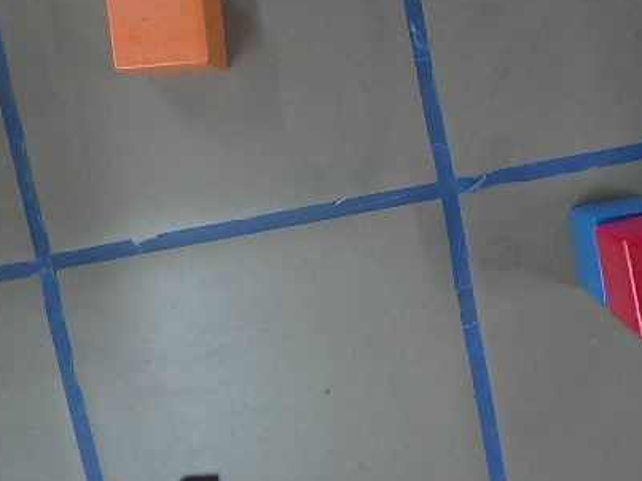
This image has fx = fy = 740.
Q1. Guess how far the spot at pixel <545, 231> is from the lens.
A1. Close to 0.432 m.

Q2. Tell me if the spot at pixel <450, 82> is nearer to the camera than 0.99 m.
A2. Yes

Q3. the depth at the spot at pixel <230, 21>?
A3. Maybe 0.431 m.

